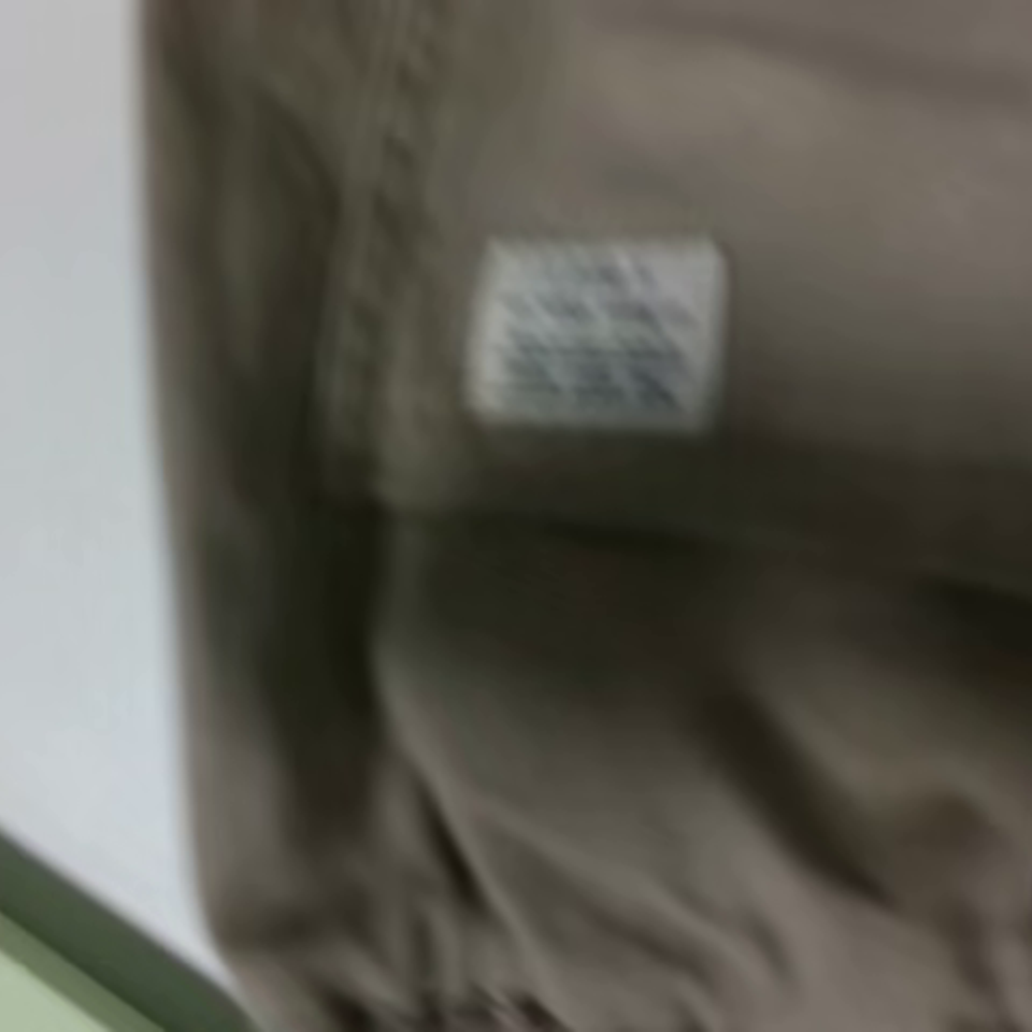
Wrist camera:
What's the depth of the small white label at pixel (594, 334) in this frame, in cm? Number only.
16.7

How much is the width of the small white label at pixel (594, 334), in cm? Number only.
3.2

